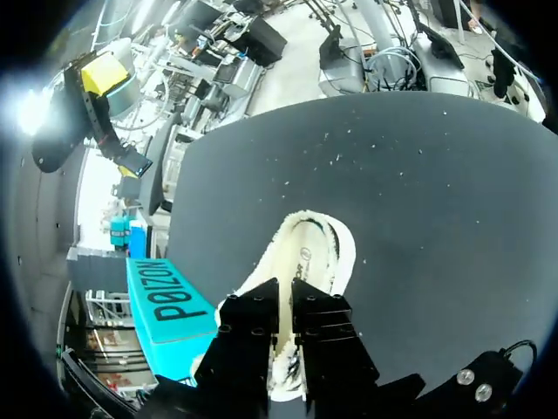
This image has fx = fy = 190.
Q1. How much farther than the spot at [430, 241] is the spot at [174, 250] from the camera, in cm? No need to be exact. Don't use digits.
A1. thirty-six centimetres

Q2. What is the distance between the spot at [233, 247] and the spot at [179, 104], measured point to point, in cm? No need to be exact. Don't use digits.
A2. three hundred ninety-two centimetres

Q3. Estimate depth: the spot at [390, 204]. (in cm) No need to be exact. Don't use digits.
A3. sixteen centimetres

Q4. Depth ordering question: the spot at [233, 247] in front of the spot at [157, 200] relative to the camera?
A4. yep

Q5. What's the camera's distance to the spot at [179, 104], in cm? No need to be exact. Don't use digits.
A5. two hundred seventy-eight centimetres

